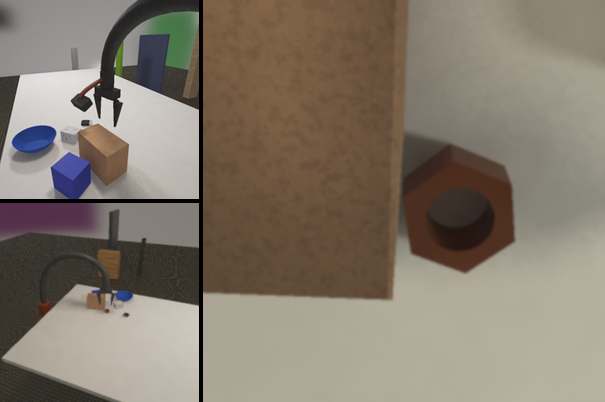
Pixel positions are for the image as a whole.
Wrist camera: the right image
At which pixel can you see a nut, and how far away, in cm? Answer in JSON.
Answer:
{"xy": [466, 238], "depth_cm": 18.0}

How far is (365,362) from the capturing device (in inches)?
8.30

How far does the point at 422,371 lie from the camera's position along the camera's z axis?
212mm

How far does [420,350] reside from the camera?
20.8cm

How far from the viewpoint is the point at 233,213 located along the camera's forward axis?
83 millimetres

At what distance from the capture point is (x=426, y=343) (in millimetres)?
207

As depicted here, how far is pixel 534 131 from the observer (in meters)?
0.175
